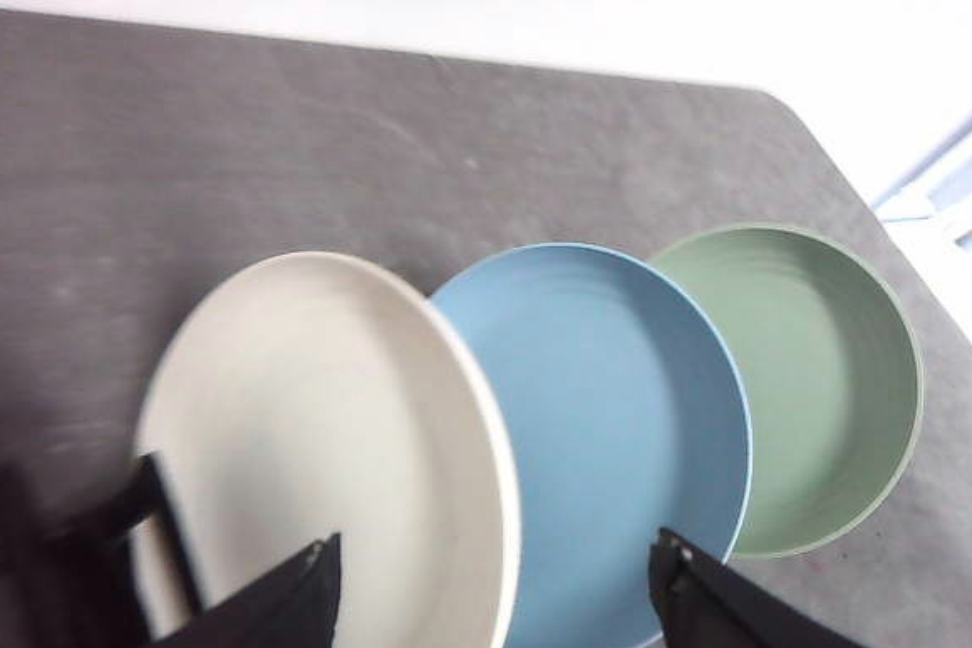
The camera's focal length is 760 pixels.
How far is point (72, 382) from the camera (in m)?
0.386
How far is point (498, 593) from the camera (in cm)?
23.6
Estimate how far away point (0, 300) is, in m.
0.392
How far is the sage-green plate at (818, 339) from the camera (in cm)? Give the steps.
Real span ~ 18.0 cm
Opposite edges: (761, 225), (848, 528)
Span in the image = sqrt((848 - 761)**2 + (528 - 225)**2) = 315 px
Distance from the camera = focal length * real span / span in the image = 760 * 18.0 / 315 = 43.4 cm
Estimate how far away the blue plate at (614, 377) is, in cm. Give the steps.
Real span ~ 18.6 cm
Opposite edges: (568, 245), (647, 644)
Span in the image = sqrt((647 - 568)**2 + (644 - 245)**2) = 407 px
Distance from the camera = focal length * real span / span in the image = 760 * 18.6 / 407 = 34.7 cm
